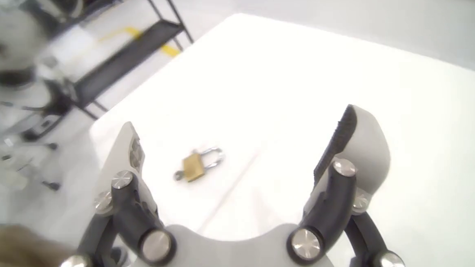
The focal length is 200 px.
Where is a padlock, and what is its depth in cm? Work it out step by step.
Location: (195, 169)
Opposite edges: (175, 179), (219, 147)
Apparent size = √((219 − 175)² + (179 − 147)²) = 54 px
Physical size ≈ 9.8 cm
Distance from the camera = focal length × physical size / apparent size = 200 × 9.8 / 54 = 36.3 cm
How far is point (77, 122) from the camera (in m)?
1.755
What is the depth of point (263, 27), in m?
0.562
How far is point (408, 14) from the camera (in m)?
1.194
